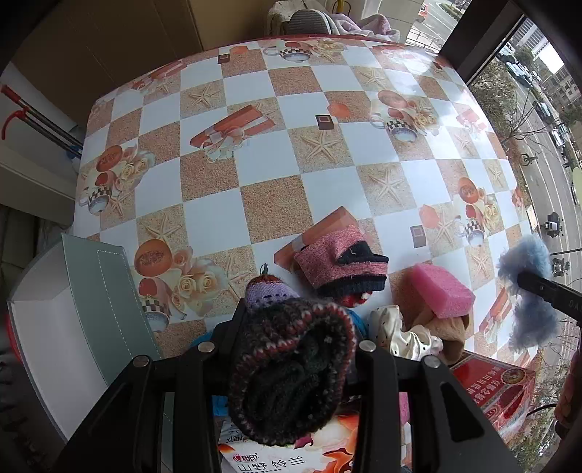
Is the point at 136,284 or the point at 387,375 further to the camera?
the point at 136,284

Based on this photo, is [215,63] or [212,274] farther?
[215,63]

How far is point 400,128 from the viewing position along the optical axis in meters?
0.247

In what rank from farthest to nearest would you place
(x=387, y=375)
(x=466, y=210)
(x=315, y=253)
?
(x=466, y=210)
(x=315, y=253)
(x=387, y=375)

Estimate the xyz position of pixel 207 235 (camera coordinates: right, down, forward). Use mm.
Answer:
(-81, -13, 222)

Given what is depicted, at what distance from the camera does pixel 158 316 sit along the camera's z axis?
0.209 m

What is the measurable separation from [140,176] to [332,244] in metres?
0.242

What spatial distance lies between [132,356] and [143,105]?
1.115 feet

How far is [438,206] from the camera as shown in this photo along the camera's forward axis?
0.234 m

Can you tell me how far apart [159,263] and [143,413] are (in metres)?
0.201

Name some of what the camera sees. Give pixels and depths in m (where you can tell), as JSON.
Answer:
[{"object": "printed carton", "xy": [291, 458]}, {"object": "checked tablecloth", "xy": [255, 175], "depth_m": 0.230}, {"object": "white dotted satin scrunchie", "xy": [400, 331], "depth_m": 0.145}, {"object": "red carton", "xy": [498, 386]}, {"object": "grey-green open box", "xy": [91, 291]}, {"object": "pink sponge", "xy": [442, 289], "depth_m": 0.160}]

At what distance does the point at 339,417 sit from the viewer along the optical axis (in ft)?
0.479

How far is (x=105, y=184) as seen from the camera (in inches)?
8.86

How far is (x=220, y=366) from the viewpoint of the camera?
70mm

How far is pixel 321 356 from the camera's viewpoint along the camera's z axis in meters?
0.067

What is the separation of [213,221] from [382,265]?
16.9 cm

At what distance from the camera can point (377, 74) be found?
25.9 centimetres

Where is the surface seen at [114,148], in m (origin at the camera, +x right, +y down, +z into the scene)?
(-0.249, -0.145, 0.231)
